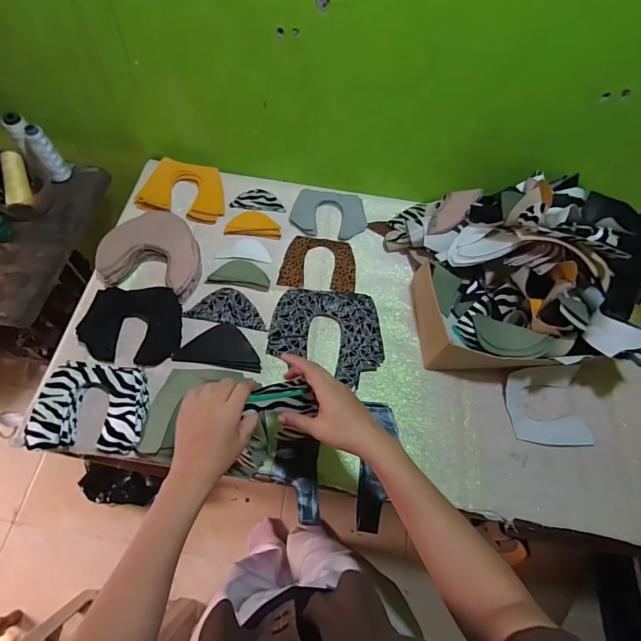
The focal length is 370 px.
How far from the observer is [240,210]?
776 mm

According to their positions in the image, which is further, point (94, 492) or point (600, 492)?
point (94, 492)

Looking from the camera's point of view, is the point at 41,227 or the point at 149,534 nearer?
the point at 149,534

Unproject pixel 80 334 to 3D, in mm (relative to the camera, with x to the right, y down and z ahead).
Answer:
(-400, 23, 603)

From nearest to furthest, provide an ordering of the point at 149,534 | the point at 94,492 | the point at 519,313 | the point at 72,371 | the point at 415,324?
the point at 149,534 → the point at 72,371 → the point at 519,313 → the point at 415,324 → the point at 94,492

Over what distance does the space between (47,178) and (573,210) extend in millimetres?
943

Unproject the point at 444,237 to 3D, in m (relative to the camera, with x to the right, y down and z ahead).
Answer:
(0.229, -0.154, 0.708)

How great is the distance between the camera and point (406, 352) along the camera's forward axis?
0.671 metres

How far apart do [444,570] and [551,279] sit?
44.8 cm

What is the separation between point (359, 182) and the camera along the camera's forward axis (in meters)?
0.819

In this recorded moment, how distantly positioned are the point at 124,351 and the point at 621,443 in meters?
0.824

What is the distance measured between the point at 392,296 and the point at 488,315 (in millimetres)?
166

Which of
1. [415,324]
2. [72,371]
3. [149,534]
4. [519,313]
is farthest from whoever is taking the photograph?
[415,324]

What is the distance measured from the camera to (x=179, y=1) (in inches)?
21.46

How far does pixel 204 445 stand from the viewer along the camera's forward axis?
38.0cm

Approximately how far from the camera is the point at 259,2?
541mm

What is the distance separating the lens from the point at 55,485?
43.91 inches

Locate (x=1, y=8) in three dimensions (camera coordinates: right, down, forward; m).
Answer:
(-0.515, -0.503, 0.580)

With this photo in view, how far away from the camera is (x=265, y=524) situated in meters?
1.138

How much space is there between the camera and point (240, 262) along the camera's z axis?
2.296ft

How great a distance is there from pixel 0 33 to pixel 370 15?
24.51 inches

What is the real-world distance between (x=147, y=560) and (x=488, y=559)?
1.018ft
